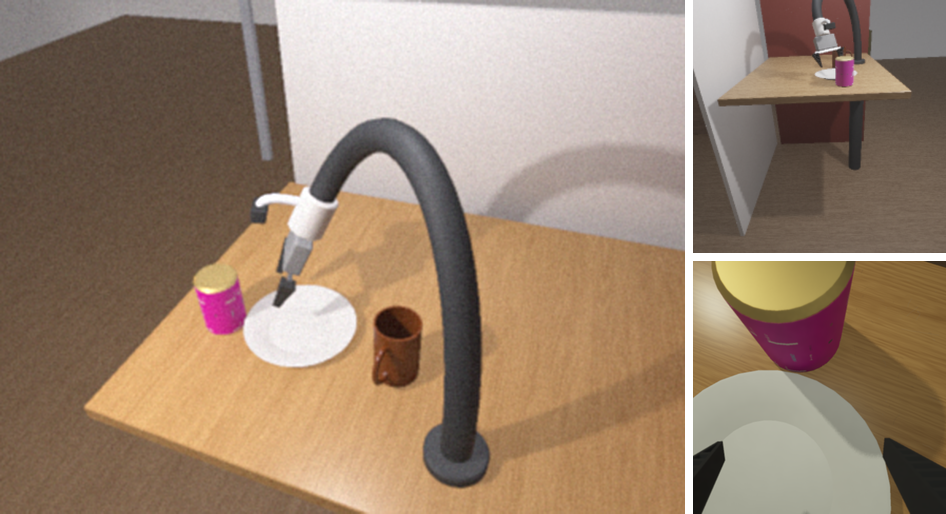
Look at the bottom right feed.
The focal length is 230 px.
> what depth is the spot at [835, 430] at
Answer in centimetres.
19.3 cm
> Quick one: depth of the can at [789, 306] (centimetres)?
10.6 cm
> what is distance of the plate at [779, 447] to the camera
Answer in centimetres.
19.9 cm
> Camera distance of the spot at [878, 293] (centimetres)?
22.6 cm
